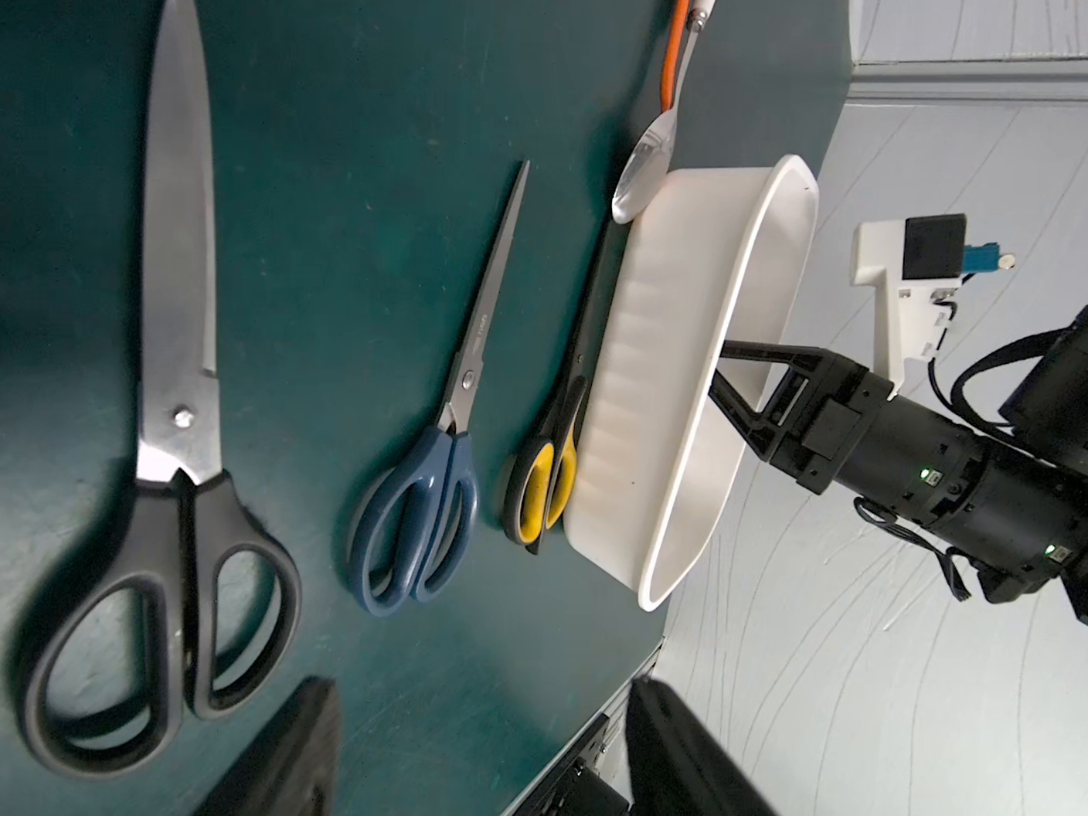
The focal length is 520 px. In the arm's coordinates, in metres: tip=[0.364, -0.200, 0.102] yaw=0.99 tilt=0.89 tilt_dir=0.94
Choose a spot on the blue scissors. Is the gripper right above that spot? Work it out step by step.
Blue scissors: at (429, 487)
Going straight down, the gripper lands at: (252, 518)
Offset right in the picture ≈ 0.063 m
Offset up in the picture ≈ -0.025 m (as if seen from straight overhead; perspective puts the point's pixel above the landing spot)
Picture right, in the arm's axes = (cos(yaw), sin(yaw)) = (cos(0.99), sin(0.99)) = (0.549, 0.836)
Picture up, in the arm's axes = (-sin(yaw), cos(yaw)) = (-0.836, 0.549)
Move = offset right × picture right + offset up × picture up = 0.063 × (0.549, 0.836) + (-0.025) × (-0.836, 0.549) = (0.055, 0.039) m
Target = tip + move = (0.364, -0.200) + (0.055, 0.039) = (0.419, -0.161) m
Length of the move = √(0.055² + 0.039²) = 0.067 m
Lined up (within 0.02 m)? 0.067 ≥ 0.02, so no
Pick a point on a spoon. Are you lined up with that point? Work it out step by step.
Spoon: at (645, 168)
Going straight down, the gripper lands at: (252, 518)
Offset right in the picture ≈ 0.212 m
Offset up in the picture ≈ 0.066 m
Picture right, in the arm's axes = (cos(yaw), sin(yaw)) = (cos(0.99), sin(0.99)) = (0.549, 0.836)
Picture up, in the arm's axes = (-sin(yaw), cos(yaw)) = (-0.836, 0.549)
Move = offset right × picture right + offset up × picture up = 0.212 × (0.549, 0.836) + 0.066 × (-0.836, 0.549) = (0.061, 0.213) m
Target = tip + move = (0.364, -0.200) + (0.061, 0.213) = (0.425, 0.013) m
Length of the move = √(0.061² + 0.213²) = 0.222 m
Lined up (within 0.02 m)? 0.222 ≥ 0.02, so no
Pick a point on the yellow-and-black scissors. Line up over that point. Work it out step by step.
Yellow-and-black scissors: at (542, 477)
Going straight down, the gripper lands at: (252, 518)
Offset right in the picture ≈ 0.141 m
Offset up in the picture ≈ -0.064 m (as if seen from straight overhead; perspective puts the point's pixel above the landing spot)
Picture right, in the arm's axes = (cos(yaw), sin(yaw)) = (cos(0.99), sin(0.99)) = (0.549, 0.836)
Picture up, in the arm's axes = (-sin(yaw), cos(yaw)) = (-0.836, 0.549)
Move = offset right × picture right + offset up × picture up = 0.141 × (0.549, 0.836) + (-0.064) × (-0.836, 0.549) = (0.131, 0.083) m
Target = tip + move = (0.364, -0.200) + (0.131, 0.083) = (0.495, -0.117) m
Length of the move = √(0.131² + 0.083²) = 0.155 m
Lined up already (within 0.02 m)? 0.155 ≥ 0.02, so no
